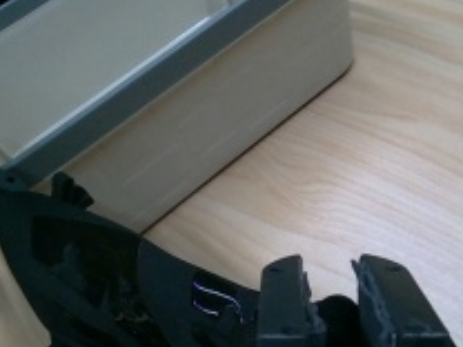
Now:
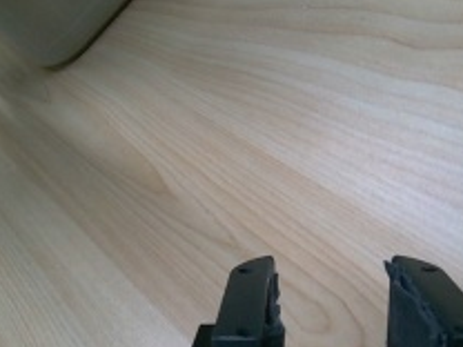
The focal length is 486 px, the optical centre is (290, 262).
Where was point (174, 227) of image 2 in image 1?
out of view
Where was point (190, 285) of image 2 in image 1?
out of view
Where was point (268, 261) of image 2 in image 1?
on the gripper
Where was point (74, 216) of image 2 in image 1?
out of view
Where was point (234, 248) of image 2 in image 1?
out of view
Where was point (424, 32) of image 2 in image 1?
out of view
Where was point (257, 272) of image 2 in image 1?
on the gripper
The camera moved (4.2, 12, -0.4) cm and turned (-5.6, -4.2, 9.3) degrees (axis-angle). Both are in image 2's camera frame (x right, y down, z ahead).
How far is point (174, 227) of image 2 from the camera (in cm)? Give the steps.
Same point in image 1: out of view, so can't triangulate
Depth by eye ~ 20.5 cm
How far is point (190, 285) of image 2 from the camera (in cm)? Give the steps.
Same point in image 1: out of view, so can't triangulate
Depth by eye ~ 18.7 cm
